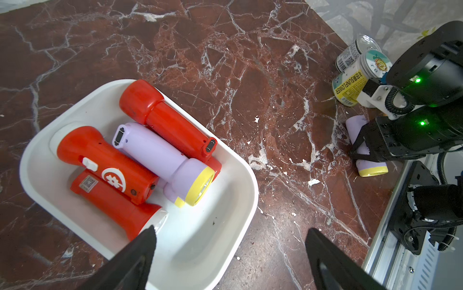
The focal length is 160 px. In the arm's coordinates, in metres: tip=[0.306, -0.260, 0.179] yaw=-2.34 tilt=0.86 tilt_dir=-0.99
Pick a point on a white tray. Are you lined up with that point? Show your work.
White tray: pixel (200, 238)
Spot straight below the gripper: (203, 220)
Error right in the picture ≈ -0.004 m
Error up in the picture ≈ -0.023 m
Picture right, in the arm's axes = (cos(yaw), sin(yaw)) = (cos(-2.34), sin(-2.34)) = (-0.696, -0.718)
Picture up, in the arm's axes = (-sin(yaw), cos(yaw)) = (0.718, -0.696)
Move = error right × picture right + error up × picture up = -0.004 × (-0.696, -0.718) + (-0.023) × (0.718, -0.696) = (-0.014, 0.019) m
Target = tip + move = (0.306, -0.260) + (-0.014, 0.019) = (0.292, -0.241) m
Distance to move = √((-0.014)² + 0.019²) = 0.024 m
Lined up (within 0.02 m)? 0.024 ≥ 0.02, so no
